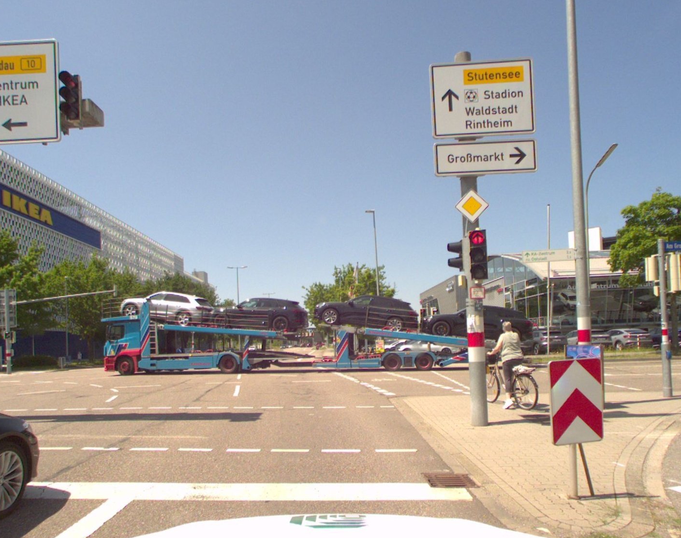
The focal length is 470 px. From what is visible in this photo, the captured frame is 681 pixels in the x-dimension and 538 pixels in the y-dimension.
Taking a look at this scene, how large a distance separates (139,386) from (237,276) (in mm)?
38118

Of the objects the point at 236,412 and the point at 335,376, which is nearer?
the point at 236,412

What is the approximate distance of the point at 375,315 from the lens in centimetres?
2074

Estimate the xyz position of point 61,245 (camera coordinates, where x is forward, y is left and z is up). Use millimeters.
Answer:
(77747, 46958, 3820)

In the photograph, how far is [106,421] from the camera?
27.1 ft

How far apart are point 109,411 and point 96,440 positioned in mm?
3442

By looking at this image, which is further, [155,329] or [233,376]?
[155,329]

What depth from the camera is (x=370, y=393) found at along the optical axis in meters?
12.3

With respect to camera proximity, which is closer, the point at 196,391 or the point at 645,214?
the point at 196,391

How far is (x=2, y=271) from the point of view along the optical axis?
4452 cm

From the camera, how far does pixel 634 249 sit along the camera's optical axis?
2231 cm

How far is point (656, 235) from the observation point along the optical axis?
2182cm

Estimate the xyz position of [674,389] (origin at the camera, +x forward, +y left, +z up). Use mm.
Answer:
(11601, -8184, -2964)

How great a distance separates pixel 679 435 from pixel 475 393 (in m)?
5.55

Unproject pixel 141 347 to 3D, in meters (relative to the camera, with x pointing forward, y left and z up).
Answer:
(22.34, 9.85, -3.80)

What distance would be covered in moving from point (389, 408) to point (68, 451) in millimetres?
6047

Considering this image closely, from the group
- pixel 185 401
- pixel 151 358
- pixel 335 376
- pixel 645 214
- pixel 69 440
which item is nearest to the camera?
pixel 69 440

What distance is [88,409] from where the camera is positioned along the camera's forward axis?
403 inches

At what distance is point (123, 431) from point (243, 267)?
153 ft

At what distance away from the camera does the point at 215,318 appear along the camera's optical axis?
22168 mm

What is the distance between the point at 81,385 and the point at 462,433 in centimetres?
1534

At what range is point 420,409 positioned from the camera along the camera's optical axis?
31.1 feet

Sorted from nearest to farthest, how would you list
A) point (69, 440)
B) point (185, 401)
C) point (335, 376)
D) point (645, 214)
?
point (69, 440), point (185, 401), point (335, 376), point (645, 214)
